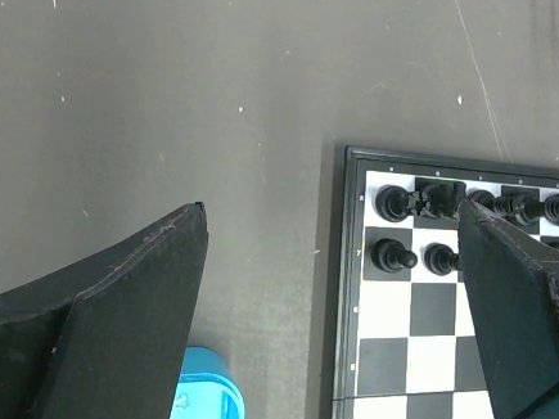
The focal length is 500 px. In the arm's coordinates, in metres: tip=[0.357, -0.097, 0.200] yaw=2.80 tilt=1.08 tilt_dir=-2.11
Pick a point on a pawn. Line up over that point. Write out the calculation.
Pawn: pixel (390, 256)
Spot straight below the gripper: (232, 227)
Gap right in the image: about 0.094 m
Gap up in the image: about -0.017 m
Image right, in the arm's axes = (cos(yaw), sin(yaw)) = (cos(2.80), sin(2.80)) = (-0.942, 0.335)
Image up, in the arm's axes = (-sin(yaw), cos(yaw)) = (-0.335, -0.942)
Move = gap right * image right + gap up * image up = 0.094 * (-0.942, 0.335) + (-0.017) * (-0.335, -0.942) = (-0.083, 0.048) m
Target = tip + move = (0.357, -0.097) + (-0.083, 0.048) = (0.274, -0.049) m
Length of the move = sqrt((-0.083)^2 + 0.048^2) = 0.096 m
Lined up before the move (within 0.02 m)? 0.096 >= 0.02, so no
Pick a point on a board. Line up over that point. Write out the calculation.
Board: pixel (410, 397)
Spot straight below the gripper: (232, 227)
Gap right in the image: about 0.116 m
Gap up in the image: about -0.108 m
Image right, in the arm's axes = (cos(yaw), sin(yaw)) = (cos(2.80), sin(2.80)) = (-0.942, 0.335)
Image up, in the arm's axes = (-sin(yaw), cos(yaw)) = (-0.335, -0.942)
Move = gap right * image right + gap up * image up = 0.116 * (-0.942, 0.335) + (-0.108) * (-0.335, -0.942) = (-0.073, 0.141) m
Target = tip + move = (0.357, -0.097) + (-0.073, 0.141) = (0.284, 0.044) m
Length of the move = sqrt((-0.073)^2 + 0.141^2) = 0.159 m
Lined up before the move (within 0.02 m)? 0.159 >= 0.02, so no
